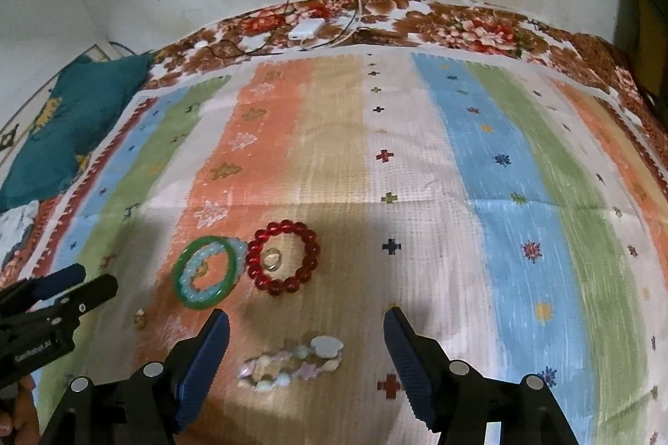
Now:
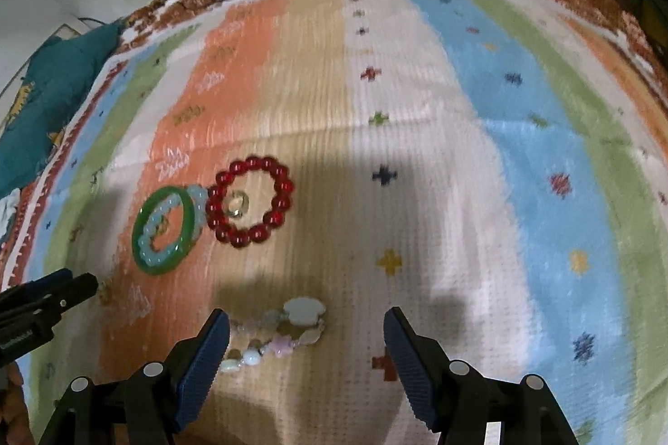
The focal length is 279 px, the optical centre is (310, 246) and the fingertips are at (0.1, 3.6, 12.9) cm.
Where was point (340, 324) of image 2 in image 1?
[353, 357]
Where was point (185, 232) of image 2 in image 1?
[228, 278]
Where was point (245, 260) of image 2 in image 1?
[278, 304]
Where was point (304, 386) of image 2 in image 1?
[324, 403]
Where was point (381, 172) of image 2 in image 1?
[389, 244]
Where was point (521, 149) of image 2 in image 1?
[501, 223]
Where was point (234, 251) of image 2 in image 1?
[269, 297]
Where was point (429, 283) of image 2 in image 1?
[421, 329]
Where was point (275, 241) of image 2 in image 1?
[304, 292]
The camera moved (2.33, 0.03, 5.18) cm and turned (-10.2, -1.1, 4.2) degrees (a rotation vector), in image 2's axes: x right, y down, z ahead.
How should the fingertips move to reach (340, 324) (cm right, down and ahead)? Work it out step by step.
Same point in image 1: (353, 357)
Lens distortion: too large to triangulate
Estimated depth ≈ 14.9 cm
Right of the camera = (x - centre x) · depth / focal length = (340 - 310) · 14.9 / 279 = 1.6 cm
Down from the camera = (y - centre y) · depth / focal length = (324 - 246) · 14.9 / 279 = 4.2 cm
Offset = (right, down, depth) - fingertips = (1.6, 4.2, 14.9) - (0.1, 3.6, 12.9) = (1.5, 0.6, 2.0) cm
Between the fingers? no
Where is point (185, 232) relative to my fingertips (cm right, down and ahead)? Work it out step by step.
Same point in image 1: (228, 278)
Lens distortion: too large to triangulate
Estimated depth ≈ 18.5 cm
Right of the camera ≈ -8.9 cm
Down from the camera ≈ -1.0 cm
Offset = (right, down, depth) - fingertips = (-8.9, -1.0, 18.5) - (0.1, 3.6, 12.9) = (-9.0, -4.6, 5.6) cm
Between the fingers? no
